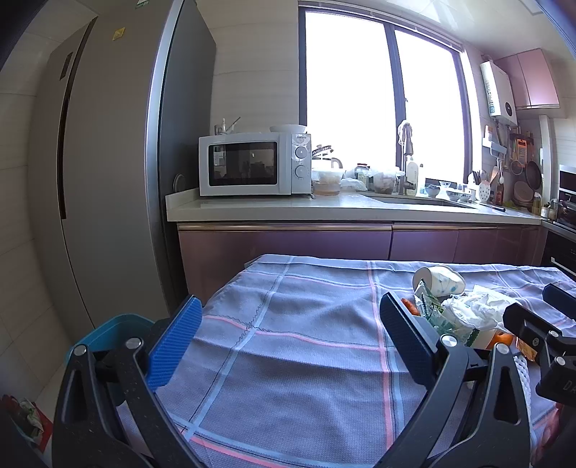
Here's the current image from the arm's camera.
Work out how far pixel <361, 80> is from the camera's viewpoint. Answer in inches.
46.0 inches

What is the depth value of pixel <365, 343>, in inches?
9.3 inches

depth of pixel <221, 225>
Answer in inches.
26.6 inches

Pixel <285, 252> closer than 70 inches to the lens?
yes

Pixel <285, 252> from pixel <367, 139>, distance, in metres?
1.018 metres

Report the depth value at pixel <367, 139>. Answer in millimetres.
1277 millimetres

